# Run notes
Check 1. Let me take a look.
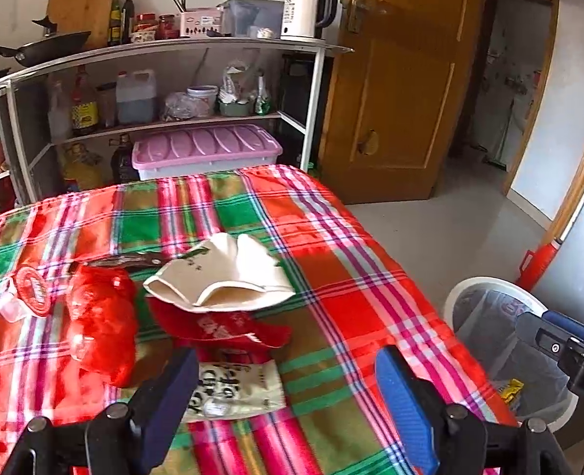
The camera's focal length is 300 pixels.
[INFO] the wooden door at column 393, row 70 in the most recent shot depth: 42.5 inches.
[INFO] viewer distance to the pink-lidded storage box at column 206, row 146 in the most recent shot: 39.8 inches.
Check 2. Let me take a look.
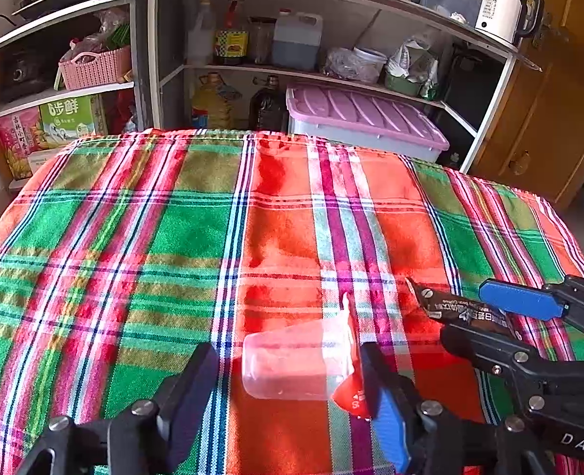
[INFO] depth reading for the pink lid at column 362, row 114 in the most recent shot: 35.0 inches.
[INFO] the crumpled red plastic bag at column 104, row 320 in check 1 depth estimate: 5.3 inches.
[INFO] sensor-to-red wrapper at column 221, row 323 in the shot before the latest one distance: 7.4 inches.
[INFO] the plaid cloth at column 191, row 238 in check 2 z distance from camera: 6.4 inches.
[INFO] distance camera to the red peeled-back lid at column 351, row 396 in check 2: 4.1 inches.
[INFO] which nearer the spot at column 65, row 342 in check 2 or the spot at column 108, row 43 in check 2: The spot at column 65, row 342 in check 2.
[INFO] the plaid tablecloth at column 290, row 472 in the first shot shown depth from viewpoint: 5.1 inches.
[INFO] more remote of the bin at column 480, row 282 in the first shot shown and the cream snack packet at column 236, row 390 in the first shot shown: The bin.
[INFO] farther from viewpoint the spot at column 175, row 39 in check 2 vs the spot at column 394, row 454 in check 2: The spot at column 175, row 39 in check 2.
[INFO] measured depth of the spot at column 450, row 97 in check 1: 49.4 inches.
